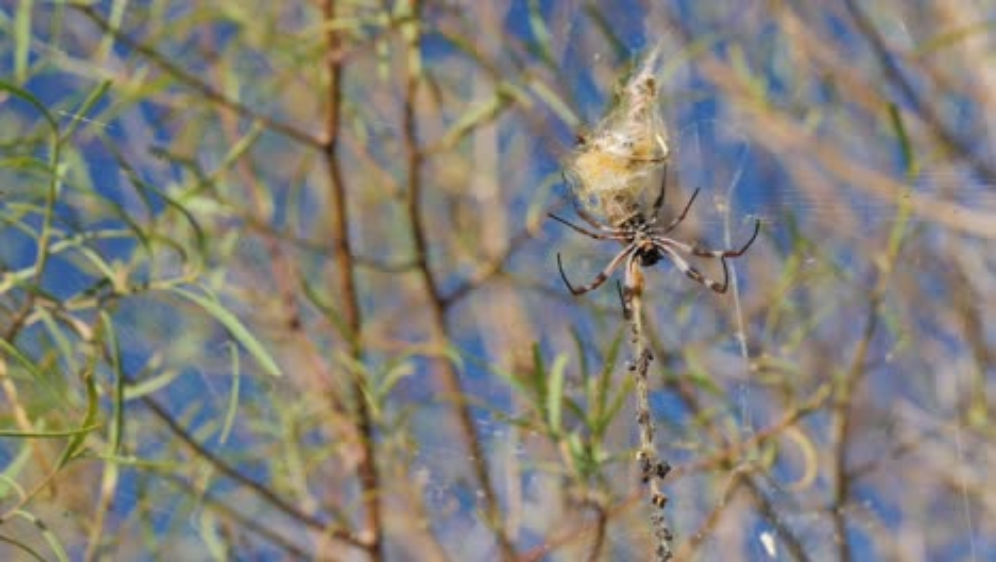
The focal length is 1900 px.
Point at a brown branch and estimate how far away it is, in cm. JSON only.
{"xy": [245, 480], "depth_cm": 71.1}
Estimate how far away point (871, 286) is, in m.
0.782
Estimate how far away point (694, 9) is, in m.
0.864
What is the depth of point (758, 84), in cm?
85.4
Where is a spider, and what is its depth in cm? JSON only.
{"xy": [648, 250], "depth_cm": 59.1}
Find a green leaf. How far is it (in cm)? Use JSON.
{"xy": [235, 331], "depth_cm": 57.2}
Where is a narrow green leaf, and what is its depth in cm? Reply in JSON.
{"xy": [118, 382], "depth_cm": 53.4}
